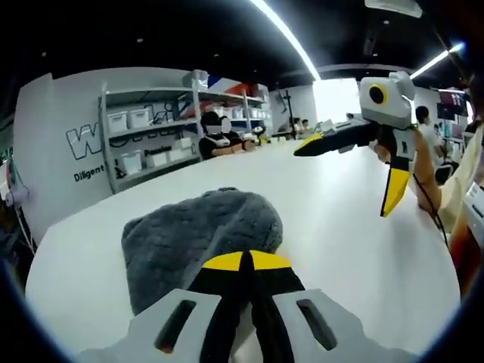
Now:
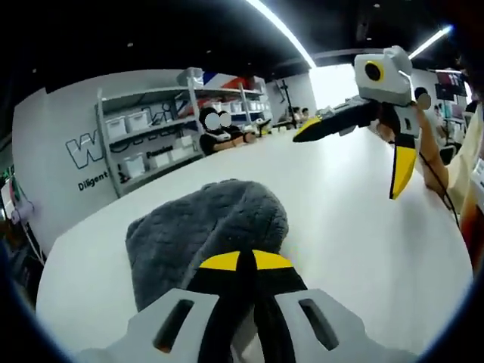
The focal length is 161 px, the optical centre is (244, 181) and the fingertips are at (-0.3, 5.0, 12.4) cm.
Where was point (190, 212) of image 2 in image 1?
[190, 218]
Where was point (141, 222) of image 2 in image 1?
[138, 223]
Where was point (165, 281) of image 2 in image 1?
[161, 284]
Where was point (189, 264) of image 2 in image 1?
[185, 268]
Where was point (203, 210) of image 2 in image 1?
[203, 217]
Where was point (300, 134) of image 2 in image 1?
[301, 149]
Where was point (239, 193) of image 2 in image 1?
[239, 204]
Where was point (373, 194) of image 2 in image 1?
[368, 210]
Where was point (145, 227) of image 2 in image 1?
[143, 228]
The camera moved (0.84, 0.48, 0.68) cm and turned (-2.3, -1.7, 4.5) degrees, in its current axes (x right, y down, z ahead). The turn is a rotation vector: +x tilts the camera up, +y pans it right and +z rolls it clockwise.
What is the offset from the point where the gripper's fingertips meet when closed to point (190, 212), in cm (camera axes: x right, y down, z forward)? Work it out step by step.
Match in image 1: (190, 218)
Lens distortion: small
Without the rotation = (190, 218) rotated by (2.3, 1.7, -4.5) degrees = (198, 215)
Parallax in x = 198 − 190 = 8 px, too small to triangulate
Depth ≈ 19.8 cm
Right of the camera ≈ -7.0 cm
Down from the camera ≈ 4.1 cm
From the fingertips = (right, down, depth) − fingertips = (-7.0, 4.1, 19.8) − (-0.3, 5.0, 12.4) = (-6.7, -0.9, 7.4) cm
Would the fingertips close on that exact spot? no
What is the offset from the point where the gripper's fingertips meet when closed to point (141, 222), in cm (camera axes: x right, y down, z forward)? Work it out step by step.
Match in image 1: (138, 223)
Lens distortion: too large to triangulate
Depth ≈ 23.2 cm
Right of the camera ≈ -18.1 cm
Down from the camera ≈ 7.2 cm
From the fingertips = (right, down, depth) − fingertips = (-18.1, 7.2, 23.2) − (-0.3, 5.0, 12.4) = (-17.8, 2.2, 10.8) cm
Would the fingertips close on that exact spot? no
